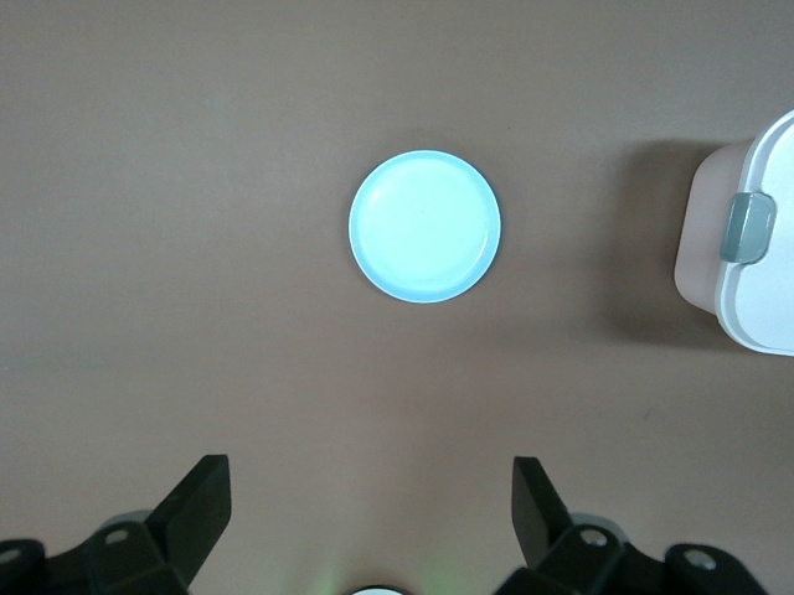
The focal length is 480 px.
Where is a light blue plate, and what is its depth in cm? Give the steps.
Location: (426, 223)
Opposite edges: (410, 153), (439, 300)
Span in the image = sqrt((439 - 410)**2 + (300 - 153)**2) = 150 px
Real span ~ 18.4 cm
Distance = focal length * real span / span in the image = 480 * 18.4 / 150 = 58.9 cm
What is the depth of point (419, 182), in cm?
59.4
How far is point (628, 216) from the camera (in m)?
0.60
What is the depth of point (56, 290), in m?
0.64
